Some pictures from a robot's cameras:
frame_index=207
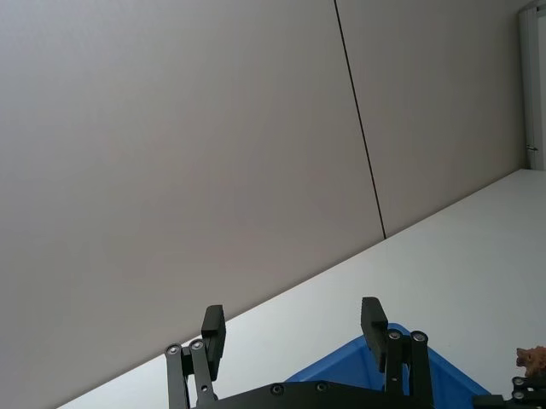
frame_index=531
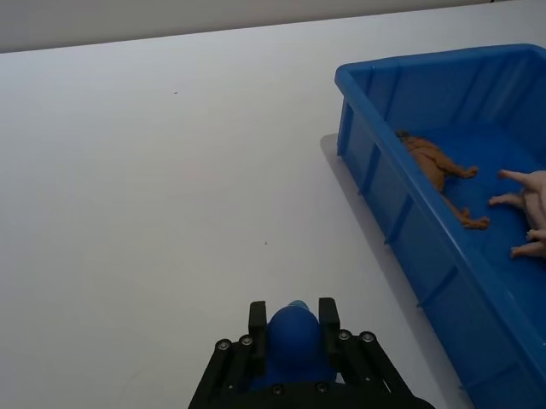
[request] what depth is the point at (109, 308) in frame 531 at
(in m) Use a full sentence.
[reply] The depth of the point at (109, 308) in frame 531 is 0.193 m.
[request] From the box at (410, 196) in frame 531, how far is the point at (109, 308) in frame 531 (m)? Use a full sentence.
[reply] The real-world distance between the box at (410, 196) in frame 531 and the point at (109, 308) in frame 531 is approximately 0.180 m.
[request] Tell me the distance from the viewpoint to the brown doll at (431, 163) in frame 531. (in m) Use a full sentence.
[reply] The brown doll at (431, 163) in frame 531 is at a depth of 0.226 m.
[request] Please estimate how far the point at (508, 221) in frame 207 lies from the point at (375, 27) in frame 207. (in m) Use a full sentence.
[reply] The point at (375, 27) in frame 207 lies at a distance from the point at (508, 221) in frame 207 of about 0.438 m.
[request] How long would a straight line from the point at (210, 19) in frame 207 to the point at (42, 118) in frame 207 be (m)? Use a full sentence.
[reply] Between the point at (210, 19) in frame 207 and the point at (42, 118) in frame 207, the distance is 0.267 m.
